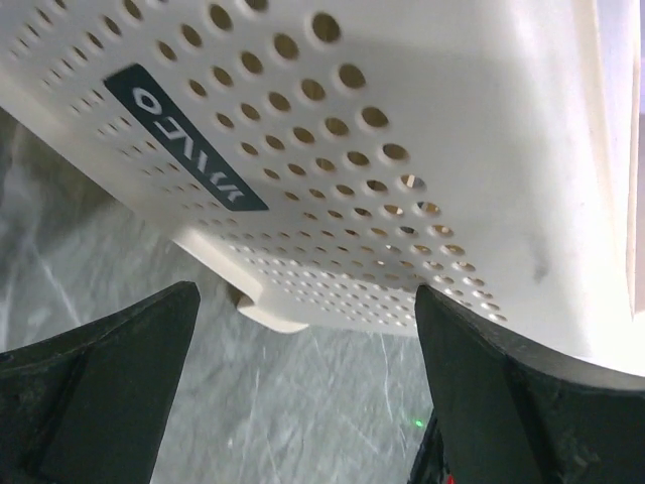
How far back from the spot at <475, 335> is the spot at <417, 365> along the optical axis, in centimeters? That's about 34.5 centimetres.
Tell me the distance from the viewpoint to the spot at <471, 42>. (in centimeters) Looks like 6.9 centimetres.
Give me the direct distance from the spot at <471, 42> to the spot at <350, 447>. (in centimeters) It comes to 34.5 centimetres.
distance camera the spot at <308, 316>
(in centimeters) Depth: 21.4 centimetres.
